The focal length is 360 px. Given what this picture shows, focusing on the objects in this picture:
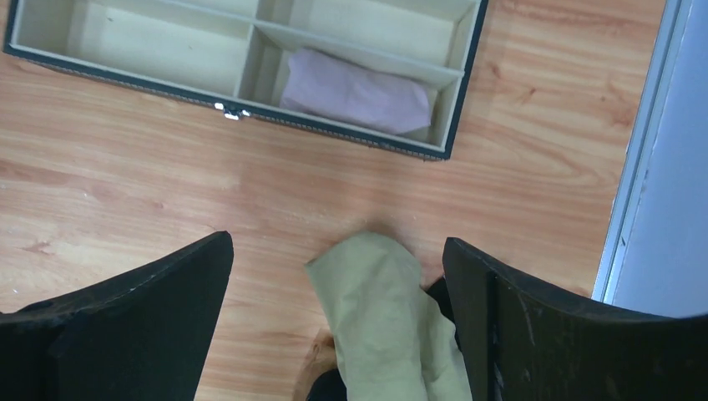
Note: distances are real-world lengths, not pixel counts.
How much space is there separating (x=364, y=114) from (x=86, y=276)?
0.284 meters

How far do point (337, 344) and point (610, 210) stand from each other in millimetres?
282

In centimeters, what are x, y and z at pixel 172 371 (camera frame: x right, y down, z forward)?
(-4.9, 4.8, 9.8)

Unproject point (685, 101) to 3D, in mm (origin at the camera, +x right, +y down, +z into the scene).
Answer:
(310, -90, 328)

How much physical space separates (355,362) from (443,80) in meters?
0.228

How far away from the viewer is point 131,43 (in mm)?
301

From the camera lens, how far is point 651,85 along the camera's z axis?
1.083ft

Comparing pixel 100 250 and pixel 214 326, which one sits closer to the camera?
pixel 214 326

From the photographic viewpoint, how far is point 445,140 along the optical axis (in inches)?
10.77

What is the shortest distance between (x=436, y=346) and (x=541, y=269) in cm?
13.6

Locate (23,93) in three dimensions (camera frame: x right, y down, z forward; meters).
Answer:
(-0.280, -0.090, 0.304)

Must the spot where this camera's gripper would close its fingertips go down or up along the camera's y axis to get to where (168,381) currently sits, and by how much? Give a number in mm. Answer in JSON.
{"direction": "down", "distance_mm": 32}

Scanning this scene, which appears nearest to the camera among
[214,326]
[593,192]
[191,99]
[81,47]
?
[214,326]

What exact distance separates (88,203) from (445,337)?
32.4 cm

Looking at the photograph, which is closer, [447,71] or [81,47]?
[447,71]

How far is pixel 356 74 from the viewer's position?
27.8 centimetres

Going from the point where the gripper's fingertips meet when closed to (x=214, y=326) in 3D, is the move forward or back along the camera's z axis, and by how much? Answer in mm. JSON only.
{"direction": "back", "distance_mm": 20}

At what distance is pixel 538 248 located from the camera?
1.097 ft

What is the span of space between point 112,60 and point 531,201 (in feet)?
1.280

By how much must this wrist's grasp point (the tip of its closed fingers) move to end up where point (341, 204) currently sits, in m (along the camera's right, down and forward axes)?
(-0.002, -0.013, 0.174)

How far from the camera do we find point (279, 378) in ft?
1.087

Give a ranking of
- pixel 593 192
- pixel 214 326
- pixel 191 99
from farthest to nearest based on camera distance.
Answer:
pixel 593 192, pixel 191 99, pixel 214 326

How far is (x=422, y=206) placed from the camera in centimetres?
32.7

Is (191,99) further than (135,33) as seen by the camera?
No

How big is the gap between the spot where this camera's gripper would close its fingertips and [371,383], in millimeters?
168

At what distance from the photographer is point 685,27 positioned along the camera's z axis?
32.9cm

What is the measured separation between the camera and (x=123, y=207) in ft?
1.032
